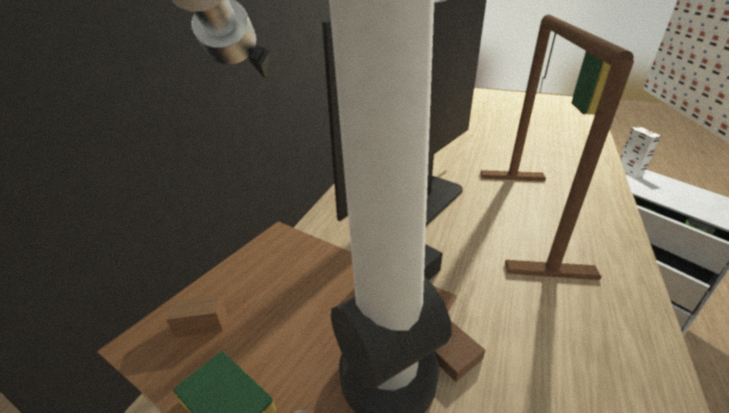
### Camera distance of the sponge at column 223, row 390?
A: 131.7 cm
B: 79.8 cm
C: 29.2 cm
D: 48.3 cm
D: 48.3 cm

### Could you check which is nearer to the camera, the spot at pixel column 371, row 326 or the spot at pixel column 467, row 326?
A: the spot at pixel column 467, row 326
B: the spot at pixel column 371, row 326
B: the spot at pixel column 371, row 326

### Who is nearer to the camera, the spot at pixel column 277, row 348 or the spot at pixel column 429, row 202?
A: the spot at pixel column 429, row 202
B: the spot at pixel column 277, row 348
B: the spot at pixel column 277, row 348

### So how far is the spot at pixel column 209, row 161 from the sponge at column 223, row 390?
A: 69.7 cm
B: 38.1 cm
C: 11.4 cm
D: 20.8 cm
A: 69.7 cm

### The spot at pixel column 209, row 161 is how far from the camera?
A: 14.6 cm
B: 53.7 cm
C: 28.0 cm
D: 102.8 cm
D: 102.8 cm

### Checking: how far is the spot at pixel column 467, row 326 from the spot at pixel column 597, row 116?
A: 18.4 cm
B: 36.2 cm
C: 9.3 cm
B: 36.2 cm

### what's the real distance the spot at pixel column 371, row 326 to the spot at pixel column 486, row 153
A: 46.0 cm
B: 83.4 cm
B: 83.4 cm

### Determine the distance from the spot at pixel column 277, row 348 to the spot at pixel column 429, row 202.
A: 30.3 cm
B: 47.6 cm
B: 47.6 cm

